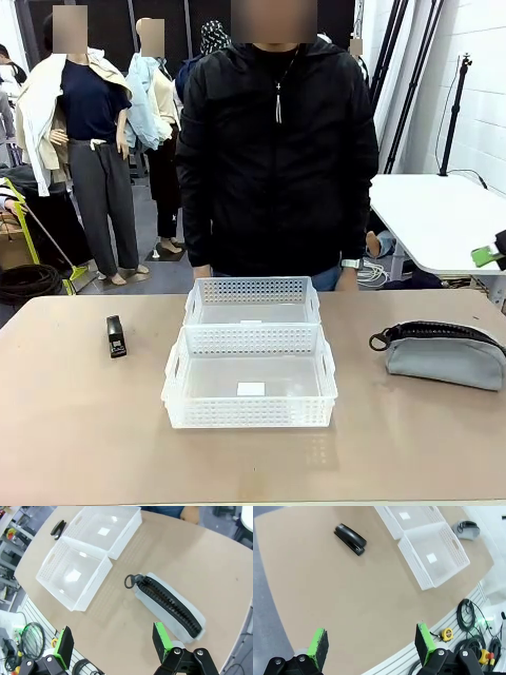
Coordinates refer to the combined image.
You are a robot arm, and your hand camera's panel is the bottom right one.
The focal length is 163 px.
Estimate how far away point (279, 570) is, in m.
0.441
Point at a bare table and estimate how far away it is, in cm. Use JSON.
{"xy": [329, 597], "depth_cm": 46.5}
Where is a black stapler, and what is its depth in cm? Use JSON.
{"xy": [350, 540], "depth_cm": 50.4}
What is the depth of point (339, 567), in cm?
50.3
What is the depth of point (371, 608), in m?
0.494
